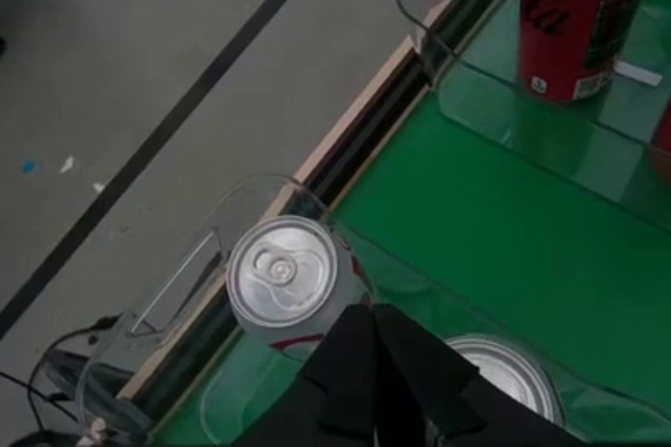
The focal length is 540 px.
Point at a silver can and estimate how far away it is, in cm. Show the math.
Pixel: (294, 275)
Opposite edges: (240, 325), (339, 239)
Span in pixels = √((339 − 240)² + (325 − 239)²) = 131 px
Physical span ≈ 5.8 cm
Distance from the camera = focal length × physical span / span in pixels = 540 × 5.8 / 131 = 23.9 cm
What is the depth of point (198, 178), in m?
1.56
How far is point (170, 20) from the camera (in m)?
1.87
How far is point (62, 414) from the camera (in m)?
1.40
